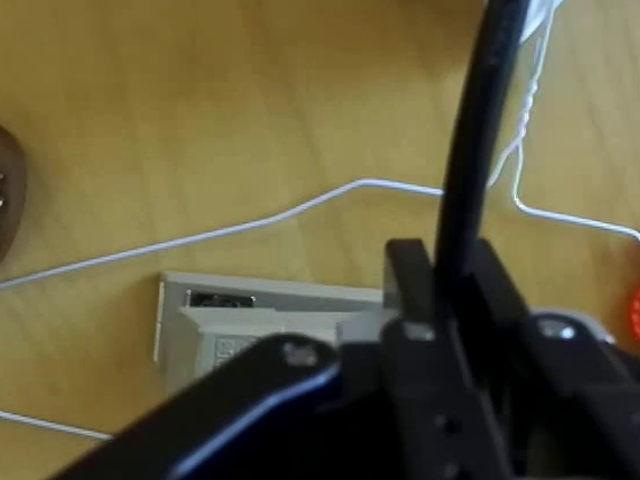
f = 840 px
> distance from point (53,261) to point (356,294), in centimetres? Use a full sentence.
The 3D distance between point (53,261) and point (356,294) comes to 11.7 cm.
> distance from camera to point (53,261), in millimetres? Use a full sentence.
In camera coordinates, point (53,261) has a depth of 321 mm.
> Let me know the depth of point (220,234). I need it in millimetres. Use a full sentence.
Measured from the camera, point (220,234) is 327 mm away.
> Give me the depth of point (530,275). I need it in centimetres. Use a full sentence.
Point (530,275) has a depth from the camera of 34.7 cm.
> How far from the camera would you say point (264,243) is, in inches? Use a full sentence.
Point (264,243) lies at roughly 13.0 in from the camera.
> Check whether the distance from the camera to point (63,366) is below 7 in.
No
